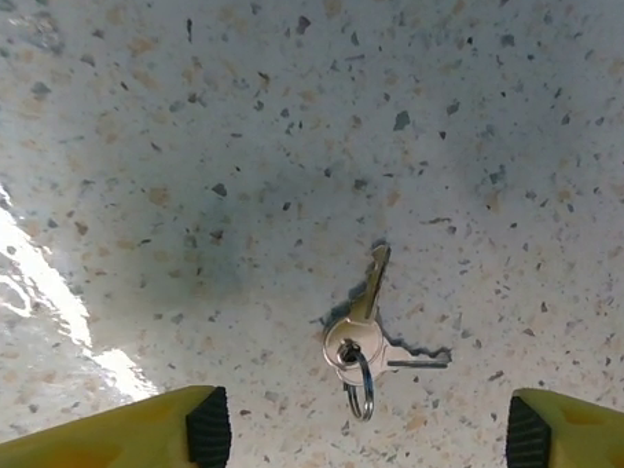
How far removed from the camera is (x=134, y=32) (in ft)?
0.315

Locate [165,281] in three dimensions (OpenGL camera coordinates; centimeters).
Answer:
(-3.0, -1.0, -11.2)

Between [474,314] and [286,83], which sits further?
[474,314]

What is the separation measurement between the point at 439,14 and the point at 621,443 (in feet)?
0.272

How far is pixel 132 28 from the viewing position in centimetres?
9.6

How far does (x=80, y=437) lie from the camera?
0.075 metres

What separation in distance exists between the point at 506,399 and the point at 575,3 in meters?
0.100

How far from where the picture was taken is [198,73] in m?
0.100

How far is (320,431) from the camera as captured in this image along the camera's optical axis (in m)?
0.132

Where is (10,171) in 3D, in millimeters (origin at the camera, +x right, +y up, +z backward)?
(-54, 11, -100)

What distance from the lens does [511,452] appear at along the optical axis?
89 mm

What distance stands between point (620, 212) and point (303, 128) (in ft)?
0.279

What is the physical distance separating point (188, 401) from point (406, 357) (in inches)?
2.42

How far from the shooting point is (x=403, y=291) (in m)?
0.124

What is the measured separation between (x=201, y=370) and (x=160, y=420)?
0.041 meters

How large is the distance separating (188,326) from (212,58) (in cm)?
5.5

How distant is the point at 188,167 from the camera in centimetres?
10.5

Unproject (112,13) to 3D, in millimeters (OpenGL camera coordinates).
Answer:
(-35, 38, -94)

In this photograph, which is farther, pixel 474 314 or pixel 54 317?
pixel 474 314

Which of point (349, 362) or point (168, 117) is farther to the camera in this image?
point (349, 362)

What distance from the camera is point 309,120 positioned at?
0.107 meters
